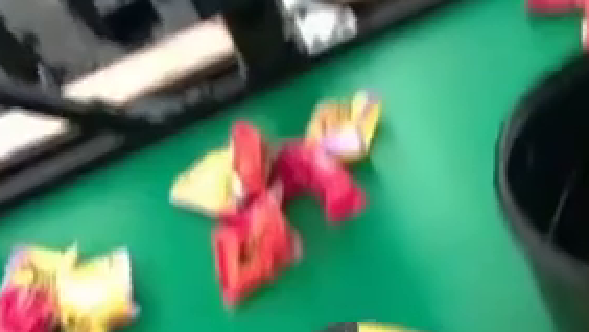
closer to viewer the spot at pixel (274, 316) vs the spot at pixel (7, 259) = The spot at pixel (274, 316).
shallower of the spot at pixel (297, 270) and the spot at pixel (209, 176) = The spot at pixel (297, 270).
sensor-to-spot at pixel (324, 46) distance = 658 mm.
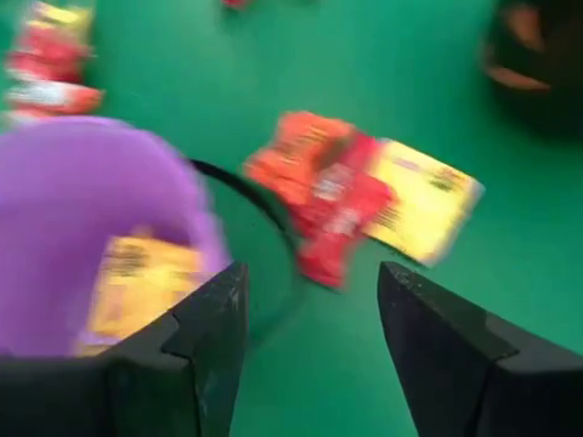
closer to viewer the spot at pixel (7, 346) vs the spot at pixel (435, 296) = The spot at pixel (435, 296).
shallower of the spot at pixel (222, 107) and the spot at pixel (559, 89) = The spot at pixel (559, 89).
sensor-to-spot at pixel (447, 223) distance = 286 mm.
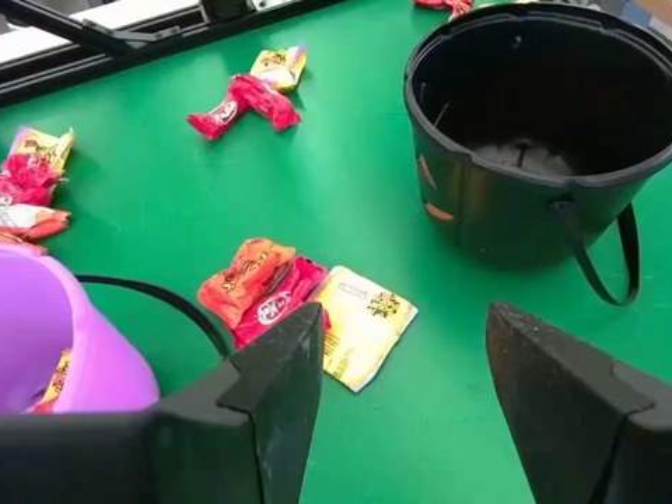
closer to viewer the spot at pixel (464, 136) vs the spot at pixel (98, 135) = The spot at pixel (464, 136).
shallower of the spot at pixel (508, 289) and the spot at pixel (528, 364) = The spot at pixel (528, 364).
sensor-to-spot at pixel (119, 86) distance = 570 mm.
